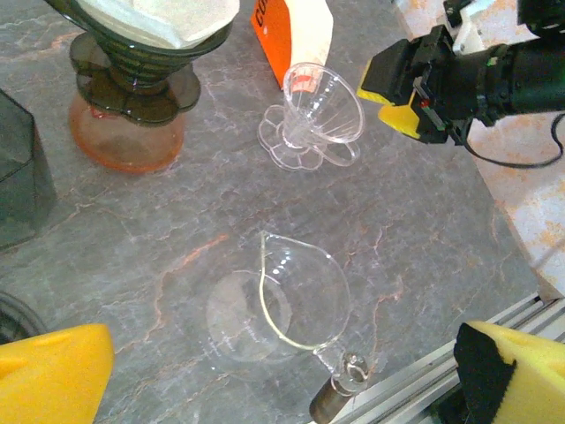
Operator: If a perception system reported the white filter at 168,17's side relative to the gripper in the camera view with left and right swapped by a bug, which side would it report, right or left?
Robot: right
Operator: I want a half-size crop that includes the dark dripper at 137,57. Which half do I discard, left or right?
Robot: right
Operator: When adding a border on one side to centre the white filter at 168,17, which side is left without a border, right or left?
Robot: right
